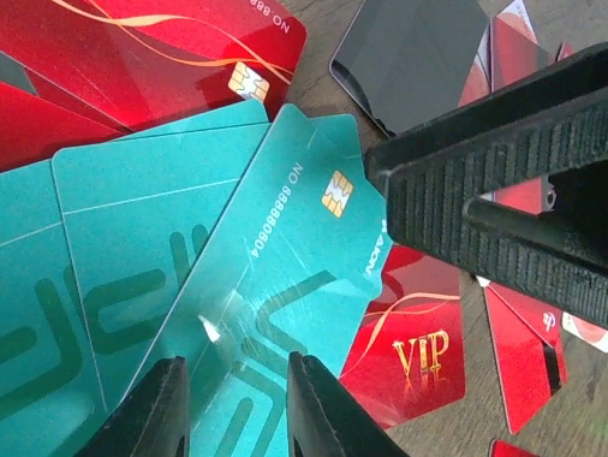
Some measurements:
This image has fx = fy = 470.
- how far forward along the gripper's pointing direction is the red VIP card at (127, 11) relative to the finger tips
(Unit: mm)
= 39
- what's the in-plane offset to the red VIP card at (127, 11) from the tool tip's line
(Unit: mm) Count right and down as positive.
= (-24, -68)
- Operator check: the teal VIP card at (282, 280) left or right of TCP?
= right
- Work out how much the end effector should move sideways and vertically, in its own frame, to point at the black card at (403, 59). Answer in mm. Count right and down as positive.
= (+56, -52)
